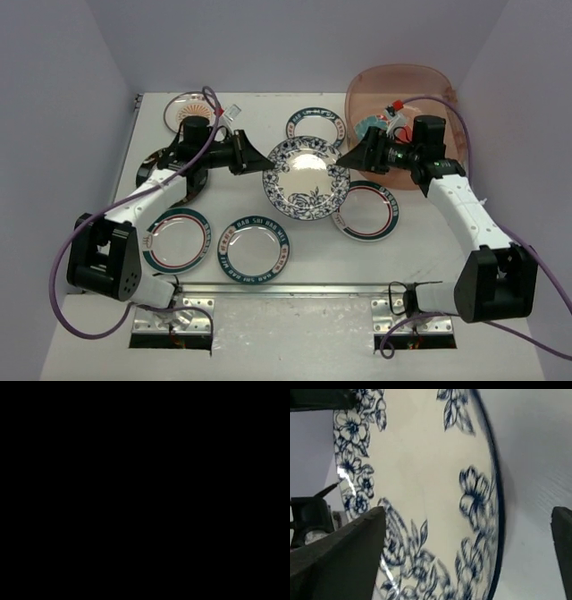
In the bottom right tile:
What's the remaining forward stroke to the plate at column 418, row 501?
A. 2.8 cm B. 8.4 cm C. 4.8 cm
C

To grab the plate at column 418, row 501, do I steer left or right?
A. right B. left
B

